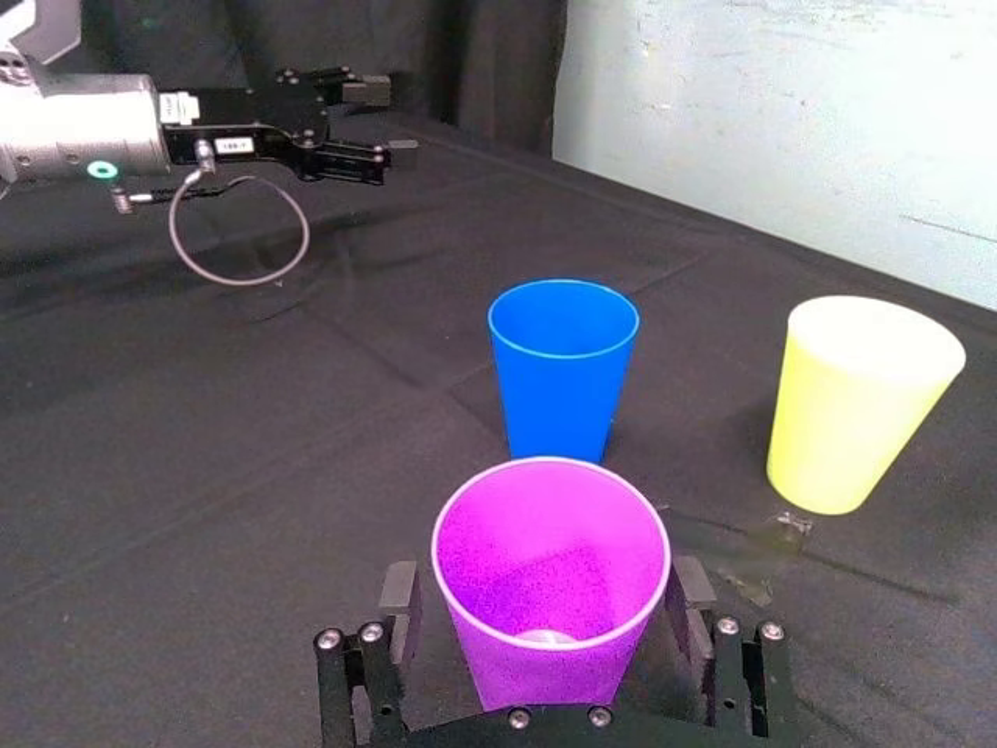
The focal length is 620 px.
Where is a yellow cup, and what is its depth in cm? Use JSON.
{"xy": [857, 405], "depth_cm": 23.3}
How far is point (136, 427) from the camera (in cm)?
33.0
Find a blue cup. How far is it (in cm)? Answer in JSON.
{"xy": [561, 366], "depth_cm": 23.7}
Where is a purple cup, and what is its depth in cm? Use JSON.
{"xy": [549, 578], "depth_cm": 21.8}
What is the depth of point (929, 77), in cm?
60.1
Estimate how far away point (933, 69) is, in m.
0.60
